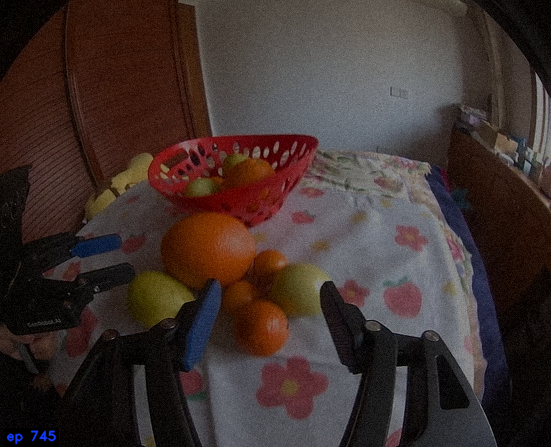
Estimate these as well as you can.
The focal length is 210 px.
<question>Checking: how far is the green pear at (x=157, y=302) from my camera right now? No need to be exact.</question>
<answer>About 15cm.</answer>
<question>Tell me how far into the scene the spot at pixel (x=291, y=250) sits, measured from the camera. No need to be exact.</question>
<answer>About 25cm.</answer>
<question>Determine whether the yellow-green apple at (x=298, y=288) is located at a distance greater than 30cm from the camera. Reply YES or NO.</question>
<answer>NO.</answer>
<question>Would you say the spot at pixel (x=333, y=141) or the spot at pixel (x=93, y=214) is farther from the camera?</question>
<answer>The spot at pixel (x=333, y=141).</answer>
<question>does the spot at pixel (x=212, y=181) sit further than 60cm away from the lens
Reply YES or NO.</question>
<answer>NO.</answer>
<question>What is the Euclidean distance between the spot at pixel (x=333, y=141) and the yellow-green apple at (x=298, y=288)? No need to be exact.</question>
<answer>About 202cm.</answer>
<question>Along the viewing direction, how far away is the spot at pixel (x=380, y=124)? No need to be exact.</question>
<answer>About 159cm.</answer>
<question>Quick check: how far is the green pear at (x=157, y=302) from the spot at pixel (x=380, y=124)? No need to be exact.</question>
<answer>About 208cm.</answer>
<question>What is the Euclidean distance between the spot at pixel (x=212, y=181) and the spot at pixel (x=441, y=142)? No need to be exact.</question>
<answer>About 217cm.</answer>
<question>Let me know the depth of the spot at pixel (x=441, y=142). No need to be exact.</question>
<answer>About 140cm.</answer>
